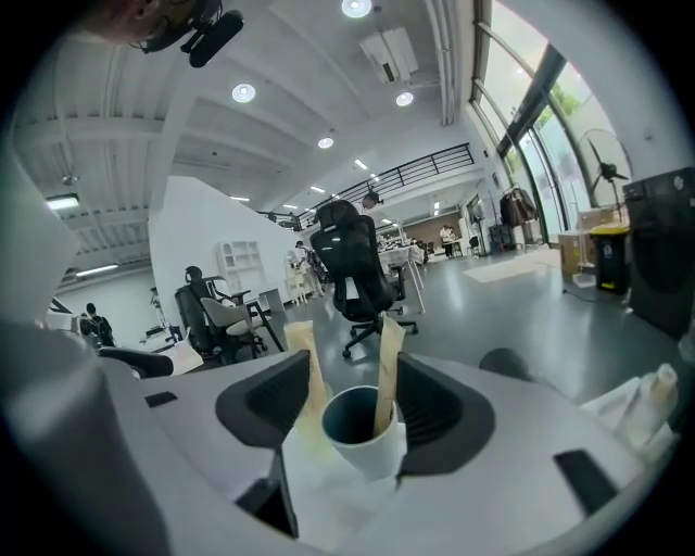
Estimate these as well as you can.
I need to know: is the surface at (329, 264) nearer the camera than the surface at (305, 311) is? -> yes
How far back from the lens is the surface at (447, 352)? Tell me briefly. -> In camera coordinates, the surface at (447, 352) has a depth of 911 millimeters.
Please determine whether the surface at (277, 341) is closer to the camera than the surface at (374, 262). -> no
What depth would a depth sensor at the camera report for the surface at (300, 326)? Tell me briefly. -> From the viewpoint of this photo, the surface at (300, 326) is 247 millimeters away.
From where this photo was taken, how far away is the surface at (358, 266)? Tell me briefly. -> The depth of the surface at (358, 266) is 1078 millimeters.
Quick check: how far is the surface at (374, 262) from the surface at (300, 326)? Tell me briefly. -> The surface at (300, 326) lies at a distance from the surface at (374, 262) of about 844 millimeters.
